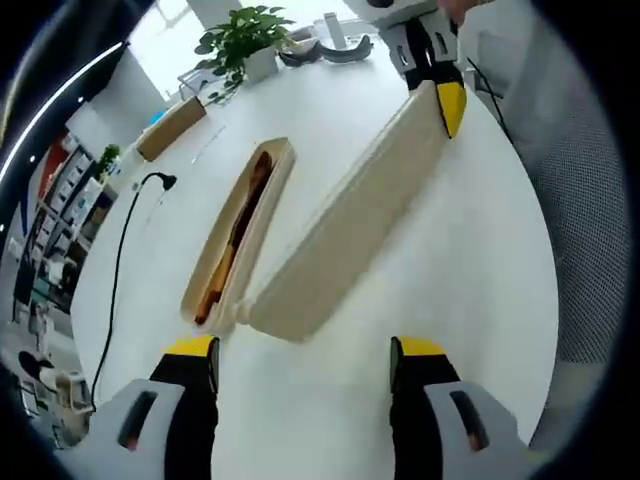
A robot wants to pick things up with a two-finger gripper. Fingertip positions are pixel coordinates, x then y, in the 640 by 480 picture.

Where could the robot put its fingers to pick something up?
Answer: [[335, 178], [411, 207]]

